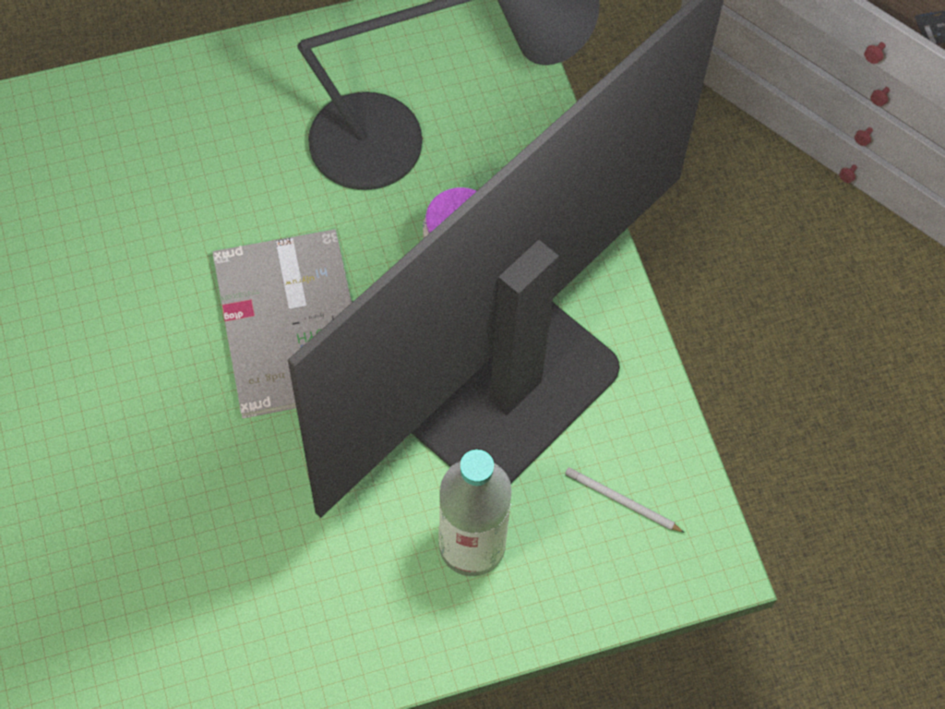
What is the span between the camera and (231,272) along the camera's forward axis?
1.804 metres

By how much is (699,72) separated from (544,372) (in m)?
0.376

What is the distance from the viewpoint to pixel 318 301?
1.790 metres

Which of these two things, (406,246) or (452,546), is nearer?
(452,546)

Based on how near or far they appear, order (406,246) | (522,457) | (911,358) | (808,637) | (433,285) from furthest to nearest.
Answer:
1. (911,358)
2. (808,637)
3. (406,246)
4. (522,457)
5. (433,285)

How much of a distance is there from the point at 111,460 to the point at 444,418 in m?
0.353

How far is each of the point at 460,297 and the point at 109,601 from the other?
49.9 cm

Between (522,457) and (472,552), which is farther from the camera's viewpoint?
(522,457)

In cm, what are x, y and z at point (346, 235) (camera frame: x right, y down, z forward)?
(-14.2, -13.4, 184.4)

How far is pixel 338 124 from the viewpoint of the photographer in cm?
189.0

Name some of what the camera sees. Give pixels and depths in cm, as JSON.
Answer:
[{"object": "bottle", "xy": [473, 514], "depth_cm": 152.7}, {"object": "book", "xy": [277, 310], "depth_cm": 178.4}]

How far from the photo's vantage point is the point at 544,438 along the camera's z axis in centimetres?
172.6

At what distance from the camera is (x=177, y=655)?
63.88 inches

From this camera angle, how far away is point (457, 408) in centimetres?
173.9

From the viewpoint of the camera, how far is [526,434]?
172.7 centimetres

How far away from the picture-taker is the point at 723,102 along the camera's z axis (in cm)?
278.3

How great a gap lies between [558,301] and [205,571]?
48.6 centimetres

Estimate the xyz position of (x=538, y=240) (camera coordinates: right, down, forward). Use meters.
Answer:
(0.061, -0.106, 1.521)
